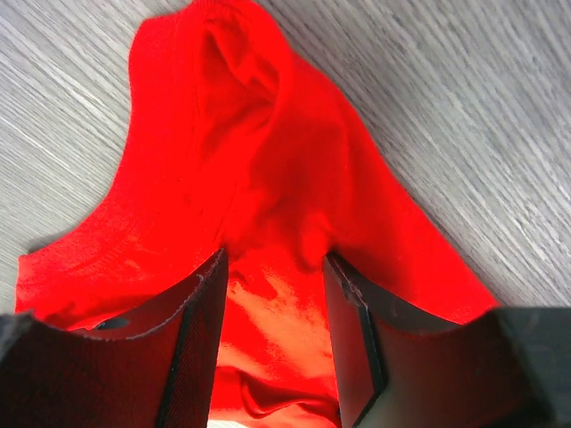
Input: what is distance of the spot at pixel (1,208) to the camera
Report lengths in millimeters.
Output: 167 millimeters.
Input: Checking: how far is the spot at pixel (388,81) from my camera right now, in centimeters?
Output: I'd say 10.3 centimeters.
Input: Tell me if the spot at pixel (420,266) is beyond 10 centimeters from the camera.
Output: Yes
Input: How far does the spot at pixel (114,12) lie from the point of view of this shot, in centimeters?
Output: The spot at pixel (114,12) sits about 10.3 centimeters away.
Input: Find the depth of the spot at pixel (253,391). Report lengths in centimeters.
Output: About 20.9 centimeters.
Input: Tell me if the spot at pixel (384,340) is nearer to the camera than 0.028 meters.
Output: No
